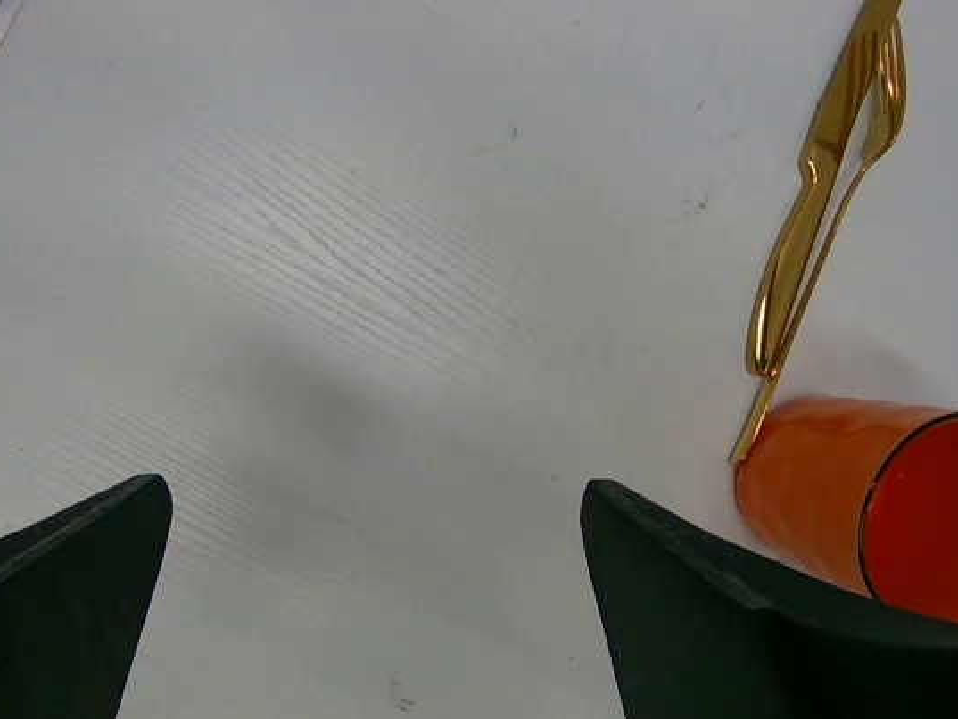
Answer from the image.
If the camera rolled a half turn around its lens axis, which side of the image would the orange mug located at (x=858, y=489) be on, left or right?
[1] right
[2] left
[2]
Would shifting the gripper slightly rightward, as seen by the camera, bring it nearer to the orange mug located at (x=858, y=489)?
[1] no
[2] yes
[2]
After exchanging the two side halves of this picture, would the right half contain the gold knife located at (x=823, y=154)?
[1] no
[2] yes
[1]
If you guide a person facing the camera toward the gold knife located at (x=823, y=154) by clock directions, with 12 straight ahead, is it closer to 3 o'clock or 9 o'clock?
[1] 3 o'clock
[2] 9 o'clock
[2]
